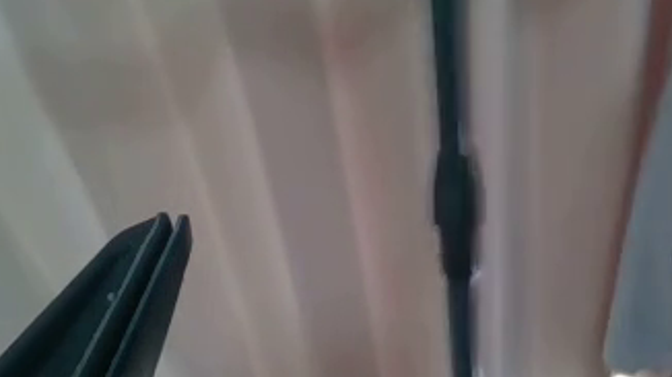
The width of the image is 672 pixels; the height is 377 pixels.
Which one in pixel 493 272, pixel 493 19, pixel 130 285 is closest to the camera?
pixel 130 285

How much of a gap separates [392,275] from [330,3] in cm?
35.5

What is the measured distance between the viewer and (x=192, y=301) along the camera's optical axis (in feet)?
2.698

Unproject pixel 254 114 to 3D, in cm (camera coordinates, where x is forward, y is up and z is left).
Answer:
(69.3, 7.3, 8.0)

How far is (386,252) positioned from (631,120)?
32.8 cm

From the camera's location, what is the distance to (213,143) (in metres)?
0.725

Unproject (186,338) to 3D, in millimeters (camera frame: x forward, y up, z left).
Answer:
(838, -188, 185)

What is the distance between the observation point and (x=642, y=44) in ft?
2.309

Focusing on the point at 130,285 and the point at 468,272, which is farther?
the point at 468,272

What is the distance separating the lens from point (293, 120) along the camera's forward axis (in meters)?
0.723

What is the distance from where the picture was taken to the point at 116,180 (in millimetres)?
702

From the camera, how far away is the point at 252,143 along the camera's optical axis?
27.80 inches

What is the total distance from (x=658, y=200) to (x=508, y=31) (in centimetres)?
28.1

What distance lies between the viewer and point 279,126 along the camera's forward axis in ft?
2.352

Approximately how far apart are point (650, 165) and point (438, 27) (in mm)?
488

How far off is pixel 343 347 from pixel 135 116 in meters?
0.421

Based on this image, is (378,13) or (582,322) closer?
(378,13)

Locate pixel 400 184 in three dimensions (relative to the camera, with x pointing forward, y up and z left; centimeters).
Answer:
(77.8, 0.5, -7.6)

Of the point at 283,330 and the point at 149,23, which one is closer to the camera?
the point at 149,23

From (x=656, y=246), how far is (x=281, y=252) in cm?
45.2

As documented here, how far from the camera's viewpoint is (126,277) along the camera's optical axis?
0.364 ft

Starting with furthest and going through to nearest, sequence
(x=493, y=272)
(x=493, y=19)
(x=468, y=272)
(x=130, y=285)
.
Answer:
(x=493, y=272)
(x=493, y=19)
(x=468, y=272)
(x=130, y=285)

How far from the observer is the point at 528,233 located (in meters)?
0.829
